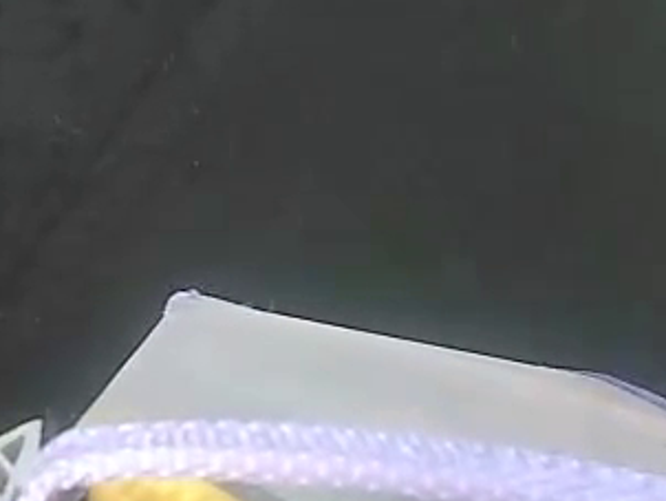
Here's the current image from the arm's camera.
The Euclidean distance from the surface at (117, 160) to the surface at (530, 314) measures 13.8 cm.
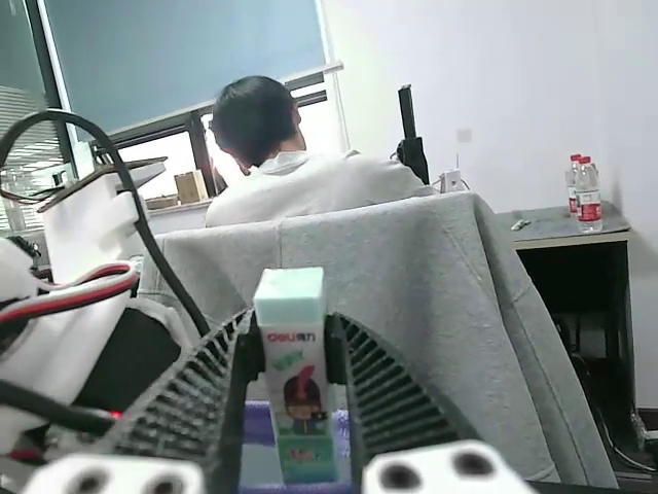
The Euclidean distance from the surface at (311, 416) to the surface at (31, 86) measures 328.3 cm.
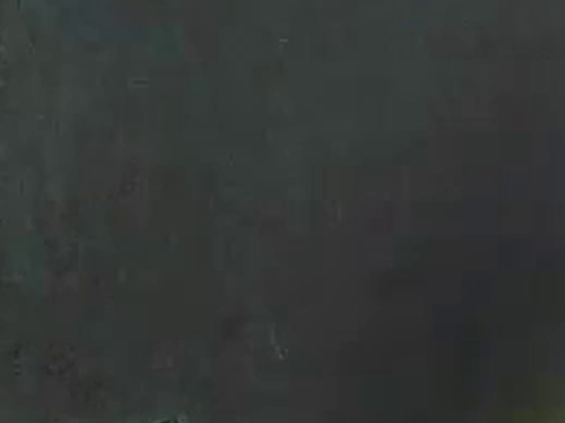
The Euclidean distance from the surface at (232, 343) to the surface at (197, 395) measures 1.9 cm.
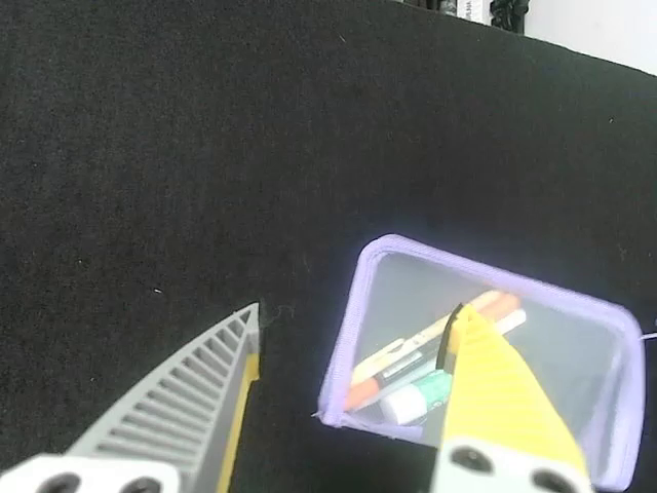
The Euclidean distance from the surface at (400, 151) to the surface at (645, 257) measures 21.1 cm.
